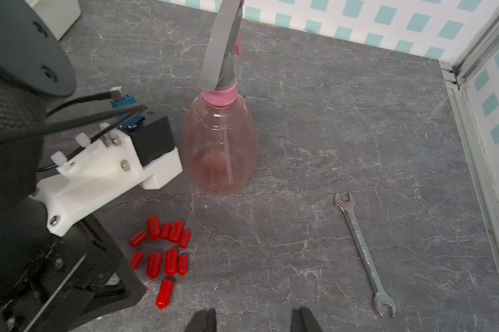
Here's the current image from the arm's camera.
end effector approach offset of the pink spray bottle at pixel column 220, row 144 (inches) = 7.8
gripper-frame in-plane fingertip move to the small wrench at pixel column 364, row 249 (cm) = right 12.4 and down 13.3
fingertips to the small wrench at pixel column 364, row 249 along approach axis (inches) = 7.5
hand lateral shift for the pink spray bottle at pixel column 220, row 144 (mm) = left 35
